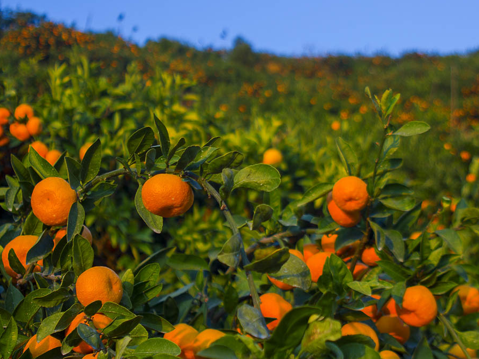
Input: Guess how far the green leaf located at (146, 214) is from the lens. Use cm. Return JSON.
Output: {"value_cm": 59.6}
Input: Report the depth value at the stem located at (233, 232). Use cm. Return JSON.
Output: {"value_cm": 56.2}
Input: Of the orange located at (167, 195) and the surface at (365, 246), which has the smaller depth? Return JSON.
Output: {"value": "orange located at (167, 195)"}
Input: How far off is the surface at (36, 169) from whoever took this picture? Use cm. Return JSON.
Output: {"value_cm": 64.4}
